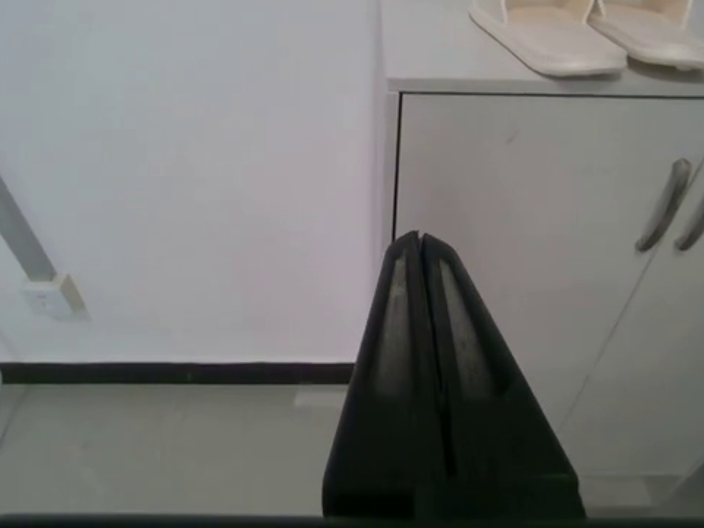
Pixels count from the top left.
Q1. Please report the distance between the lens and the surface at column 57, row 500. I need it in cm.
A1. 69.4 cm or so.

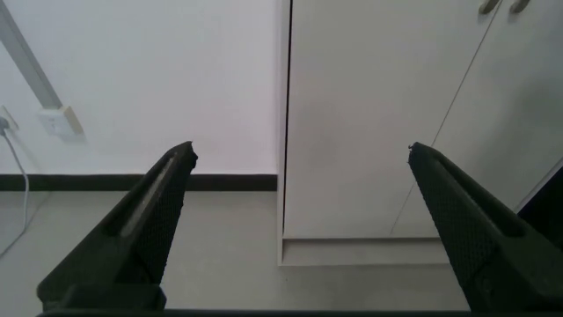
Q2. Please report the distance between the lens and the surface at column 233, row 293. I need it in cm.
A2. 55.6 cm or so.

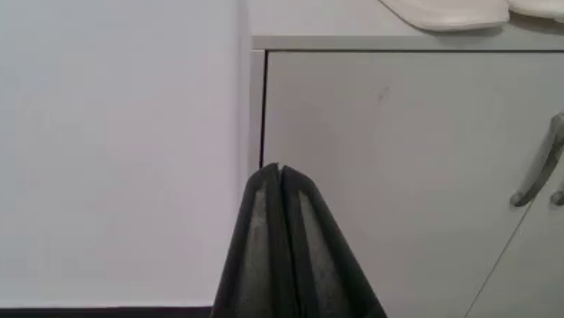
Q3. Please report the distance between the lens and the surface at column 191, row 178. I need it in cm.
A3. 58.5 cm or so.

